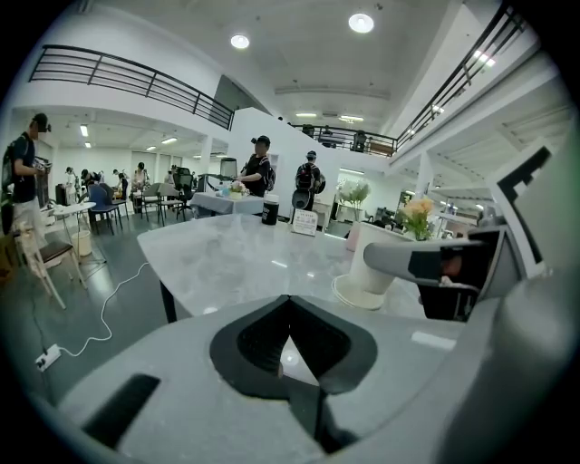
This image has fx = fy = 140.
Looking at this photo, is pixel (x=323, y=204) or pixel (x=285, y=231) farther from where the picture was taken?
Pixel (x=323, y=204) sits farther back.
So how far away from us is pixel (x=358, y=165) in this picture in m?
Around 4.41 m.
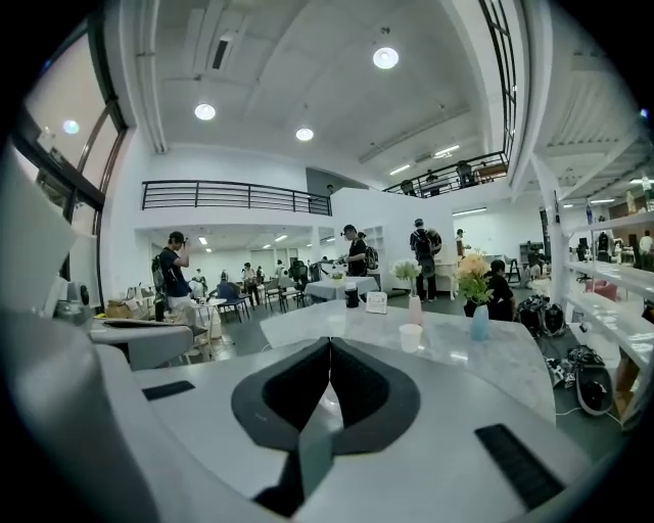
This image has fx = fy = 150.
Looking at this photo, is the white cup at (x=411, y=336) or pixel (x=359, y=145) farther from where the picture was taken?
Pixel (x=359, y=145) sits farther back.
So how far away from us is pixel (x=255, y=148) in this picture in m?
Around 3.99 m.
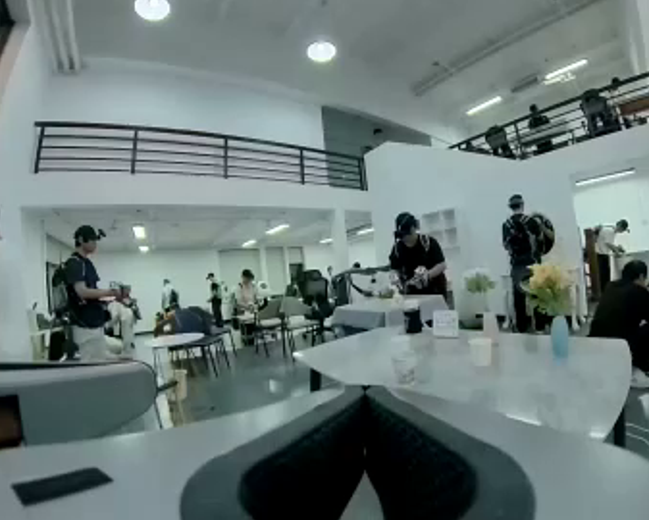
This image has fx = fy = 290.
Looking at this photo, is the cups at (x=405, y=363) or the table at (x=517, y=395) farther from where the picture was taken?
The cups sits farther back.
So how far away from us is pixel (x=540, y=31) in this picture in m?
Around 4.03 m.
